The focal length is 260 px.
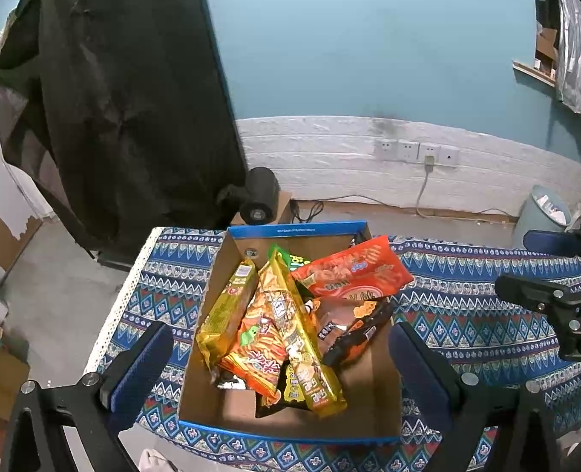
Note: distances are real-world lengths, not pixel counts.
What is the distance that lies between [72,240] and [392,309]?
178.1 cm

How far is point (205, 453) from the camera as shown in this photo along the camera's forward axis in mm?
263

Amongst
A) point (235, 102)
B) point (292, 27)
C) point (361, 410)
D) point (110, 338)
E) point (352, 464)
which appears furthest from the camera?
point (235, 102)

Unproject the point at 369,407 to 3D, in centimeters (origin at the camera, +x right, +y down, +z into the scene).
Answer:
(10.8, 22.6, 28.5)

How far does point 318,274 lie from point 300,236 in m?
0.112

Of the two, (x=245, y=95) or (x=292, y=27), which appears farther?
(x=245, y=95)

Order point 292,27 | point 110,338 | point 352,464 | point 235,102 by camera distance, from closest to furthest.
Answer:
1. point 352,464
2. point 110,338
3. point 292,27
4. point 235,102

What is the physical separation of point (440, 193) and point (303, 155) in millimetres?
583

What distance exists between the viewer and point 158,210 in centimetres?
59.4

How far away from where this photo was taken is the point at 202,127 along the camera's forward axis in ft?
2.270

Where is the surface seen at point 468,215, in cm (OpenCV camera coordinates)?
(80.3, -9.9, 97.9)

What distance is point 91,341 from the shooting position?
79.2 centimetres

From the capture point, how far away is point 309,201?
44.10 inches

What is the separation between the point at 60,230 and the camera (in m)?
1.341

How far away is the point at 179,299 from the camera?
0.456m

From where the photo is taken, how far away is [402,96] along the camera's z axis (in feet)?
2.357

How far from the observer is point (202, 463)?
0.372m

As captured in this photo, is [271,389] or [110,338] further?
[110,338]

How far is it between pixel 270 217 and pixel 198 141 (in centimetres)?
36.6

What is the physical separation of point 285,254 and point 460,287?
1.059ft

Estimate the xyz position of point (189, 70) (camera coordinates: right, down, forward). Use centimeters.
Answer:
(-27.0, -45.8, 57.7)

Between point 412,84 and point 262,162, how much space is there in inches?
25.34

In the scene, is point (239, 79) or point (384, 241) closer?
point (384, 241)
